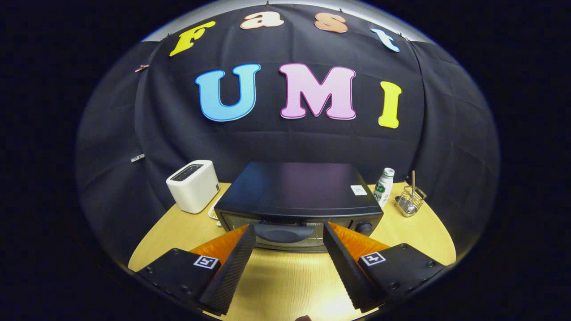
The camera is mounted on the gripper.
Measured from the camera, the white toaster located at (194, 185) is 43.1 cm away.
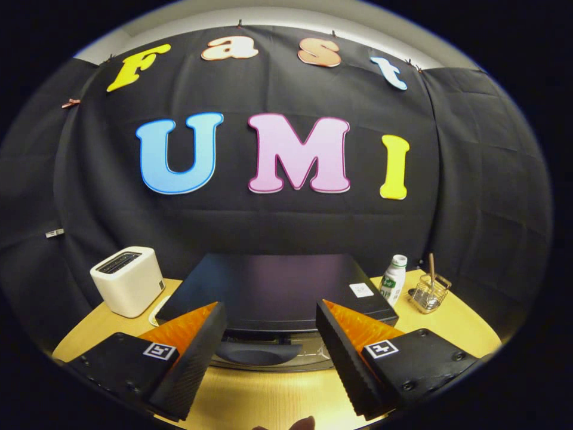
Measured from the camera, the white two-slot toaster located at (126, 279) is 31.6 cm away.
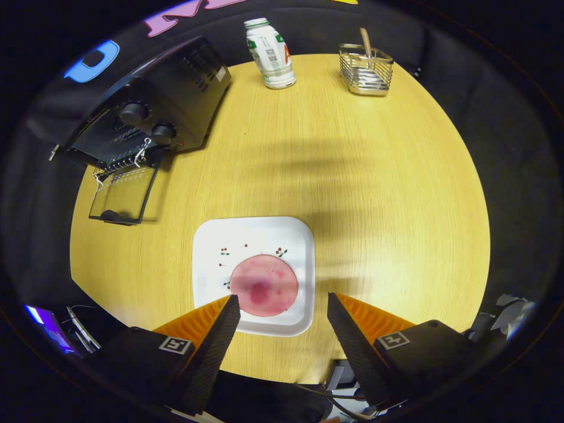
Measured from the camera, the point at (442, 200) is 17.9 cm away.
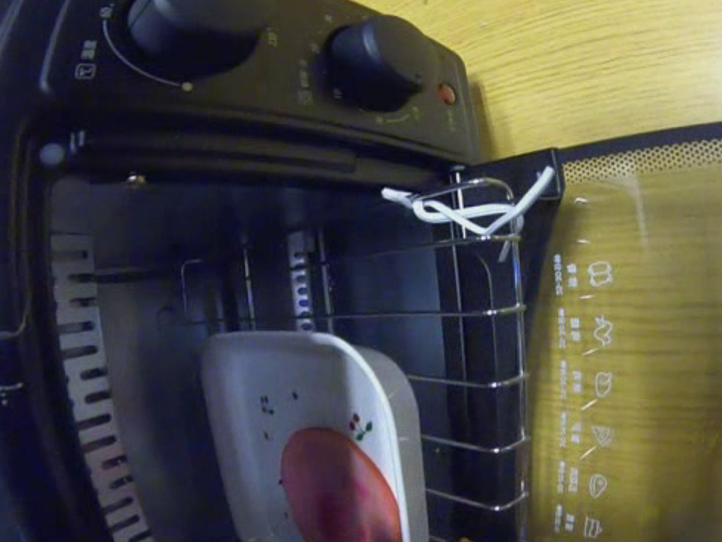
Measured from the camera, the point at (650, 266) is 16.5 cm away.
